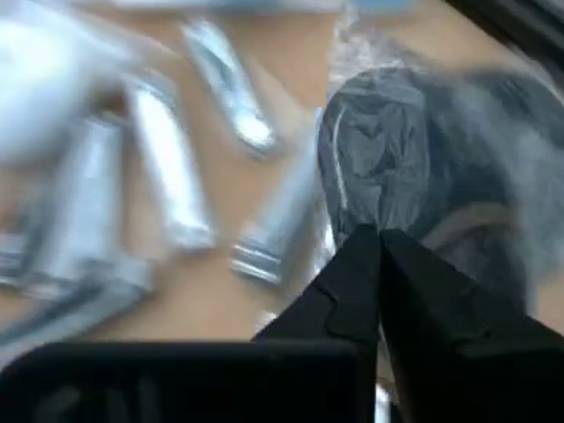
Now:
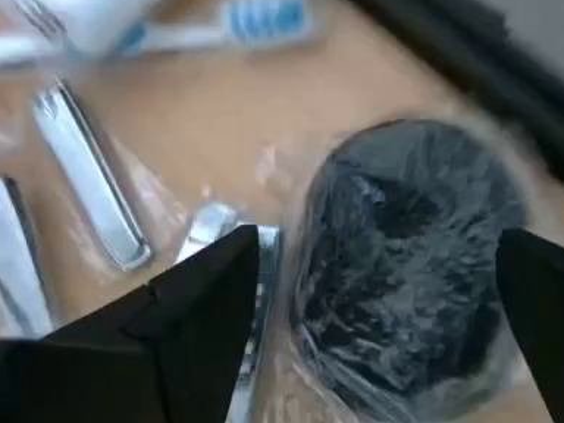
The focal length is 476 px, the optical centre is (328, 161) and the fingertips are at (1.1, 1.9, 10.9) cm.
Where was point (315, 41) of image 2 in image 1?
[411, 15]
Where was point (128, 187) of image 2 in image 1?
[261, 94]
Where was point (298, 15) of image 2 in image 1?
out of view
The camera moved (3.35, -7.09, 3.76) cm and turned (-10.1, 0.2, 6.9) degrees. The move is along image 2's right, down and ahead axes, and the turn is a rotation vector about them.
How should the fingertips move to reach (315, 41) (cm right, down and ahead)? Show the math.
Match in image 1: (411, 15)
Lens distortion: small
Corrected for the turn = (411, 15) rotated by (10.1, -0.2, -6.9) degrees = (391, -93)
Disparity in y = -93 - 41 = -134 px
Pixels from centre = -93 - 161 = -254 px
Depth = (focal length · move down - pixels from centre · move ahead) / disparity = (476 · (-7.09) - (-254) · 3.76) / (-134) = (-3374.84 - (-955.04)) / (-134) = -2419.8 / (-134) = 18.1 cm
Right of the camera = (x - centre x) · depth / focal length = (315 - 328) · 18.1 / 476 = -0.5 cm
Down from the camera = (y - centre y) · depth / focal length = (41 - 161) · 18.1 / 476 = -4.6 cm
From the fingertips = (right, down, depth) - fingertips = (-0.5, -4.6, 18.1) - (1.1, 1.9, 10.9) = (-1.6, -6.5, 7.2) cm
Would the fingertips close on that exact spot? no
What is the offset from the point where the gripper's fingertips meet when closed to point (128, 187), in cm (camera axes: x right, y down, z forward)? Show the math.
Match in image 1: (261, 94)
Lens distortion: small
Corrected for the turn = (261, 94) rotated by (10.1, -0.2, -6.9) degrees = (244, 15)
Disparity in y = 15 - 187 = -172 px
Pixels from centre = 15 - 161 = -146 px
Depth = (focal length · move down - pixels from centre · move ahead) / disparity = (476 · (-7.09) - (-146) · 3.76) / (-172) = (-3374.84 - (-548.96)) / (-172) = -2825.88 / (-172) = 16.4 cm
Right of the camera = (x - centre x) · depth / focal length = (128 - 328) · 16.4 / 476 = -6.9 cm
Down from the camera = (y - centre y) · depth / focal length = (187 - 161) · 16.4 / 476 = 0.9 cm
From the fingertips = (right, down, depth) - fingertips = (-6.9, 0.9, 16.4) - (1.1, 1.9, 10.9) = (-8.0, -1.0, 5.5) cm
Would the fingertips close on that exact spot? no
